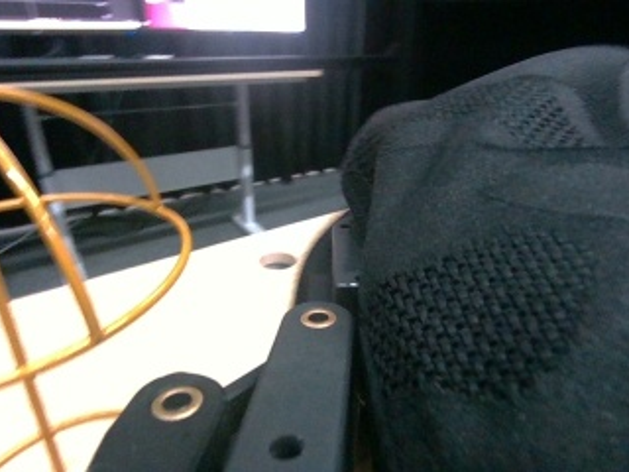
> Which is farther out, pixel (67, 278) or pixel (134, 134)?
Of pixel (67, 278) and pixel (134, 134), the more remote from the camera is pixel (134, 134).
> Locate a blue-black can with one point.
I don't see any blue-black can in this image.
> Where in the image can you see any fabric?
(543, 266)
